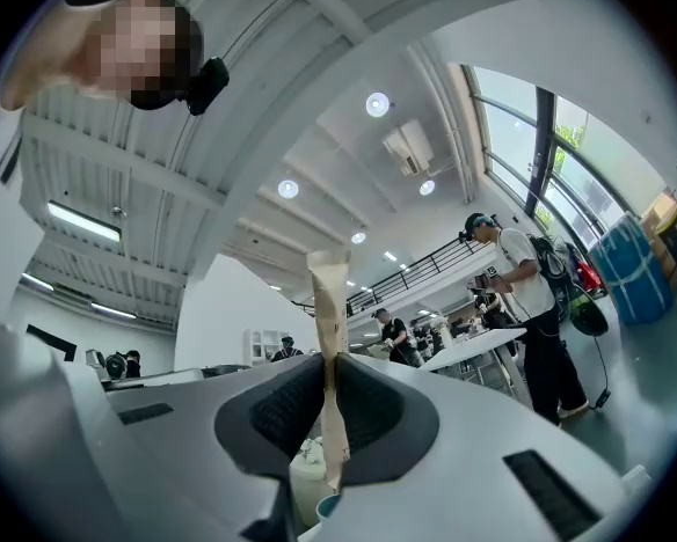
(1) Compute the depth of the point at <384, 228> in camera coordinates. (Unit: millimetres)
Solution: 6662mm
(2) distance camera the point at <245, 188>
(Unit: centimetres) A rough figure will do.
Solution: 132cm
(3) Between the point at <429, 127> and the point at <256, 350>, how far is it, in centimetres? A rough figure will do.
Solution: 672cm
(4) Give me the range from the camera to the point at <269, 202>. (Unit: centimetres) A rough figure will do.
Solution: 521cm
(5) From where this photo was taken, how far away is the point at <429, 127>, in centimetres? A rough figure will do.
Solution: 360cm
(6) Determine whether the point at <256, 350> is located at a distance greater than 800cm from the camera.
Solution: No
